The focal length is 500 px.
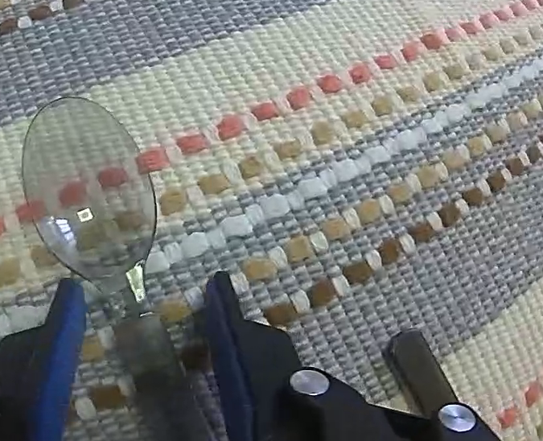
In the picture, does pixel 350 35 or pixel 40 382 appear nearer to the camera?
pixel 40 382

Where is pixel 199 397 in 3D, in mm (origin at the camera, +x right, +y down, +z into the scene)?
(-17, 47, 124)

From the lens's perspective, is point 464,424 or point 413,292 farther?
point 413,292

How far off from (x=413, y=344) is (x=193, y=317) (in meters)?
0.065

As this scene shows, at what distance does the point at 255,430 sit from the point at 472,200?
0.116 metres

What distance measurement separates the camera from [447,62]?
17.8cm

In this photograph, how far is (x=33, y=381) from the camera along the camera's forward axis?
0.077m

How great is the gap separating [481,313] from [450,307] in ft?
0.042

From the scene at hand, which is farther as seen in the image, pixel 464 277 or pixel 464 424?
pixel 464 277

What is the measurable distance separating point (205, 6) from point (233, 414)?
13.5cm

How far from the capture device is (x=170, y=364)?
125 millimetres

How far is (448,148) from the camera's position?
0.541 feet

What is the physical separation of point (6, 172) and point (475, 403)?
161 millimetres

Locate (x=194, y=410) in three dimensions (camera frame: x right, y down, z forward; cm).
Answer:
(-1.8, 5.0, 12.3)

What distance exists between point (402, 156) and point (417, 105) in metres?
0.022

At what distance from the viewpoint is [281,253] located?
0.140 metres

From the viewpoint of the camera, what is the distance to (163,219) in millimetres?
136

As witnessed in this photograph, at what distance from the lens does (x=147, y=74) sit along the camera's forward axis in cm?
14.9

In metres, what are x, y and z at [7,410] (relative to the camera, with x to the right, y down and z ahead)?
(-0.042, 0.033, 0.070)

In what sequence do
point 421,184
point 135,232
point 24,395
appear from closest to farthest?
point 24,395
point 135,232
point 421,184

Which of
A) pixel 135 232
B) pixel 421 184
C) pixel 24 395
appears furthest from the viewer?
pixel 421 184

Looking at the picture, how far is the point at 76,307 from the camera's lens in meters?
0.105

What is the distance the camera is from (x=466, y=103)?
173mm
